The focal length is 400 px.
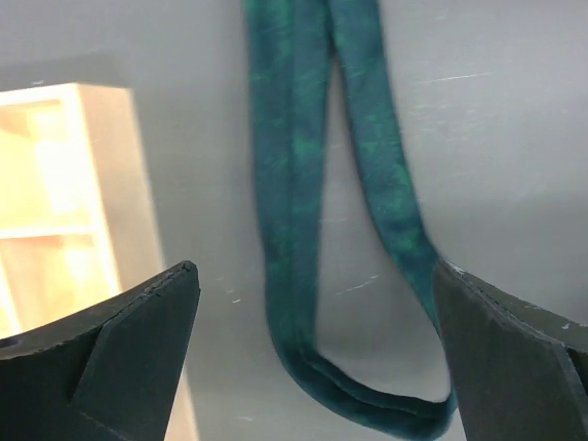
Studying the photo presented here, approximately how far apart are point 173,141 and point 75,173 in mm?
79

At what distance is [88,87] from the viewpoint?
224 mm

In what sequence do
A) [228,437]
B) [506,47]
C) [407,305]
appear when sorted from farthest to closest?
[228,437] → [407,305] → [506,47]

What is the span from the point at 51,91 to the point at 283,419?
0.881 ft

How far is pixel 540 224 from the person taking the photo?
236mm

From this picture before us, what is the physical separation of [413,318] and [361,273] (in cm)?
4.7

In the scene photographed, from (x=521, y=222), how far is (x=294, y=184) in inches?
5.59

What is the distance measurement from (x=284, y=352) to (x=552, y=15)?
26.3cm

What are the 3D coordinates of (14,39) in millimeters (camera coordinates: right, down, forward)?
(-185, -120, 271)

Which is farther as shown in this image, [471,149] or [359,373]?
[359,373]

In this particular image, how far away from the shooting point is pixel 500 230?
0.24 m

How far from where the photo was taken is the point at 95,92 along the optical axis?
0.23m

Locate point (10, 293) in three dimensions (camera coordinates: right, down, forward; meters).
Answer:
(-0.178, 0.046, 0.257)

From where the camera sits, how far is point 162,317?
4.64 inches

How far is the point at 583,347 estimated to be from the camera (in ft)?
0.23

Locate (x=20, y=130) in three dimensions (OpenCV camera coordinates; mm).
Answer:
(-181, -60, 271)

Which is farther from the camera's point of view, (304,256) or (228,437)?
(228,437)

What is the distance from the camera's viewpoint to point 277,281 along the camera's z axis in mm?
274

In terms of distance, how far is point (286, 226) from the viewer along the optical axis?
10.35 inches

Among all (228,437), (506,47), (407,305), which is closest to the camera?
(506,47)

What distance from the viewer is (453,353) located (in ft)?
0.41

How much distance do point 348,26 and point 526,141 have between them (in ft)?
0.40

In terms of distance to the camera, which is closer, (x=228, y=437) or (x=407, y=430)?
(x=407, y=430)
